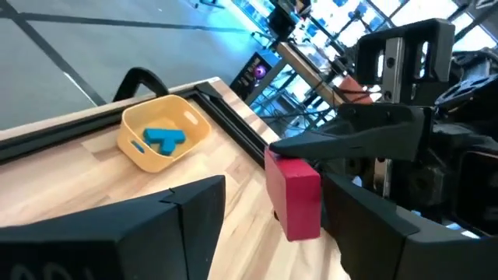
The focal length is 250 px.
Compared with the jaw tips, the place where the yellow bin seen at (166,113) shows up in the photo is higher.
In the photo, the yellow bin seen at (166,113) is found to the left of the gripper.
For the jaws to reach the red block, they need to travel 0.8 cm to the right, 0.3 cm up and 0.1 cm forward.
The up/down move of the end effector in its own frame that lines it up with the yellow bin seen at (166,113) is 5.8 cm down.
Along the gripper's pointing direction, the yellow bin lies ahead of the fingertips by 38.3 cm.
